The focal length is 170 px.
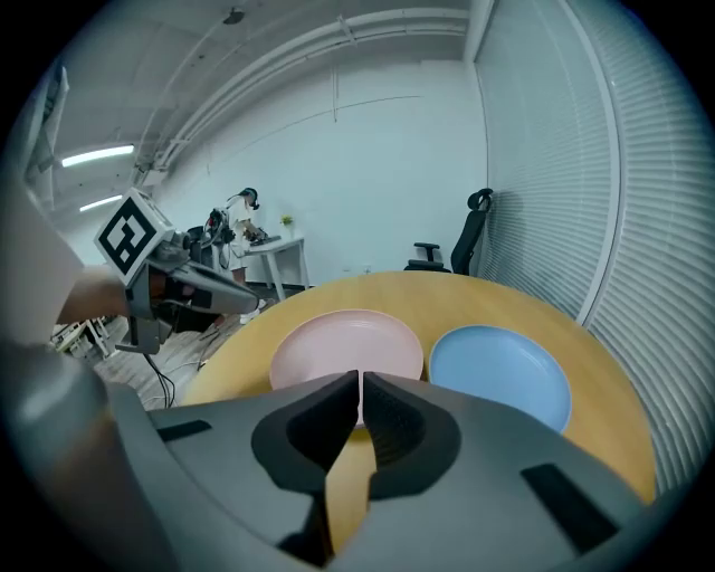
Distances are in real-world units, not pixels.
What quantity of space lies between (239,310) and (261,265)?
8.563ft

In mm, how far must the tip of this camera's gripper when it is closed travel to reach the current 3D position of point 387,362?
208

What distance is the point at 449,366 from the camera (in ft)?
0.86

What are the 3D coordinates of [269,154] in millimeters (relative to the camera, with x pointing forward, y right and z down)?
(1701, -1154, -1724)

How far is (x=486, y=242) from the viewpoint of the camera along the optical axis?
1220 millimetres

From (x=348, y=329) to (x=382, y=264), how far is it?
1.60m

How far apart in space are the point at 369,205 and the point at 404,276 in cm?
130.6

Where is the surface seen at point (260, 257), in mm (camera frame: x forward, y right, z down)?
(2306, -1470, -459)

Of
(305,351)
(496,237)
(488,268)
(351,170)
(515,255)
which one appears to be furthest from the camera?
(351,170)

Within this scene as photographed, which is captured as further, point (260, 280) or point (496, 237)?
point (260, 280)

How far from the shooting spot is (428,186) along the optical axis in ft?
4.68

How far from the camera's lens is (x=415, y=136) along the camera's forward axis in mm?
1259

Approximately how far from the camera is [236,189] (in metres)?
2.03

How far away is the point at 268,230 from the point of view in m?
2.15

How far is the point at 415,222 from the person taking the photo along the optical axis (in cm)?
161.5

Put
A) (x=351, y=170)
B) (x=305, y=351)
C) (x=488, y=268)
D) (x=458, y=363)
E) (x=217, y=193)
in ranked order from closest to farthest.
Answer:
(x=458, y=363)
(x=305, y=351)
(x=488, y=268)
(x=351, y=170)
(x=217, y=193)

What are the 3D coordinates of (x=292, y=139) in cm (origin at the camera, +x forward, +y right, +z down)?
(156.1, -80.3, -178.6)

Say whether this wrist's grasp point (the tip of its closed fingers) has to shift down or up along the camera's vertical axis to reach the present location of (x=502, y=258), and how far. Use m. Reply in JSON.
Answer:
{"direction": "up", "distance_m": 0.259}

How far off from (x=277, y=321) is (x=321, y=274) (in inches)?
71.02

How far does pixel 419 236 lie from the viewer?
1653 mm

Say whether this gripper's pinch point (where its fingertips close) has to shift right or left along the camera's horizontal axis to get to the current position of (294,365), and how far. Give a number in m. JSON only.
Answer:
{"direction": "left", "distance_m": 0.113}

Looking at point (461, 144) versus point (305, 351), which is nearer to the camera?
point (305, 351)

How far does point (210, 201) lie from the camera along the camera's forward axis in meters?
2.28

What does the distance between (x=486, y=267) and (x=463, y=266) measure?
336mm

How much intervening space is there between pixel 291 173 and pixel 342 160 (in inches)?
26.76

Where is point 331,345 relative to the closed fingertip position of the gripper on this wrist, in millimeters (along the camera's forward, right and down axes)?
(231, -51, 66)

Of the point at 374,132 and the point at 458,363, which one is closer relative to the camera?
the point at 458,363
